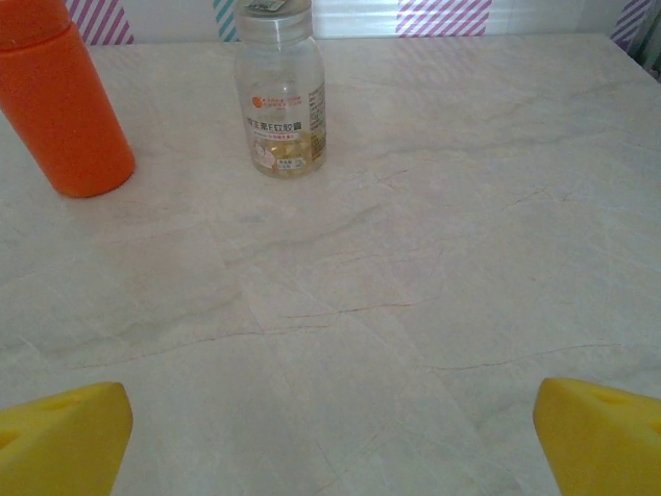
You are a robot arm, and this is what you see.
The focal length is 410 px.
The distance between the camera and the orange bottle at x=59, y=112 comes out to 21.2 cm.
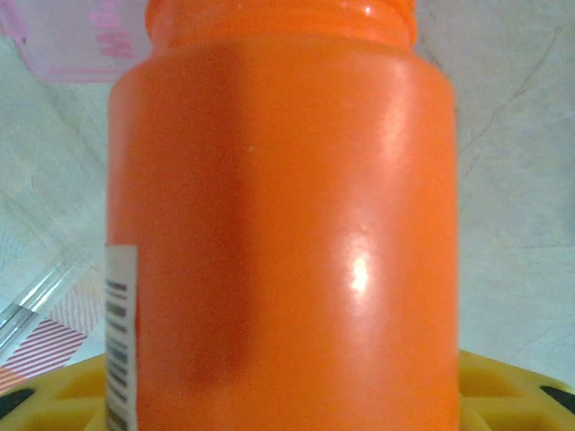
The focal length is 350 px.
The distance between the camera and pixel x=72, y=191 comes out to 20.1 cm.
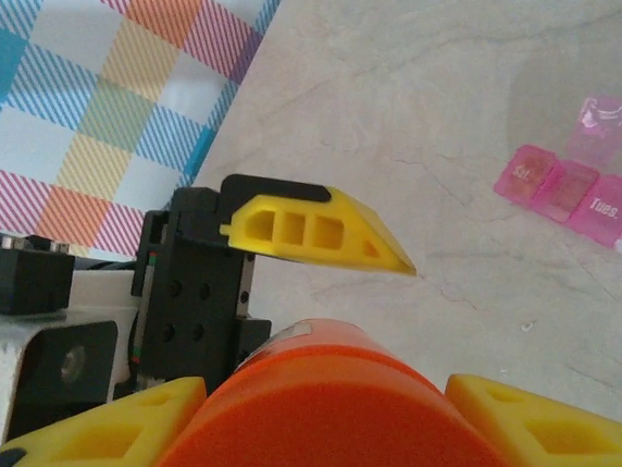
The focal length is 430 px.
The distance between the camera and pixel x=221, y=300 comes out to 17.8 cm.
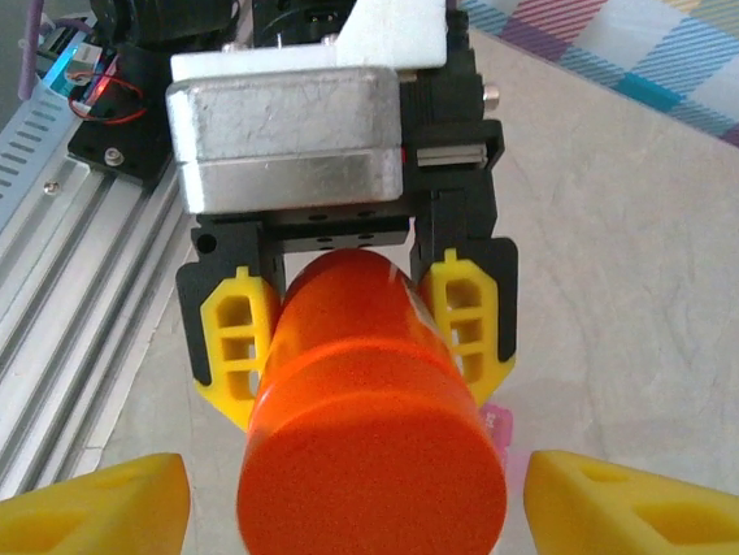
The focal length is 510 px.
The distance between the camera and pixel x=130, y=490 comes out to 7.3 cm.
